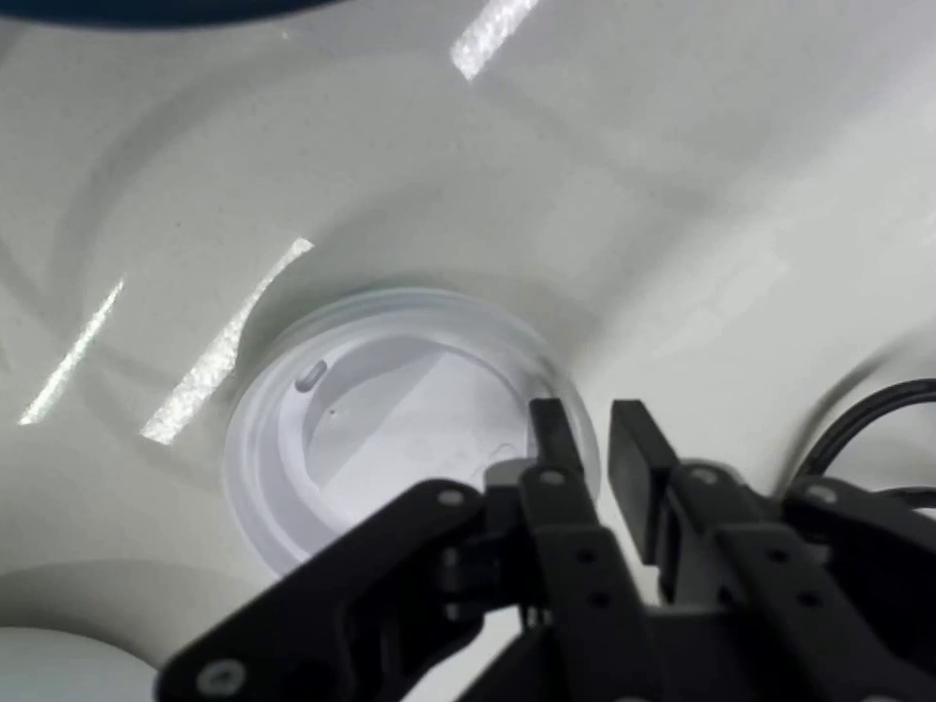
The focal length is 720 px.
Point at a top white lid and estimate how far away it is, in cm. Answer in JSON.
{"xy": [293, 430], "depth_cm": 20.1}
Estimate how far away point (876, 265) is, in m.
0.215
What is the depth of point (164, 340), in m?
0.187
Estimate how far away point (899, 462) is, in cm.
26.3
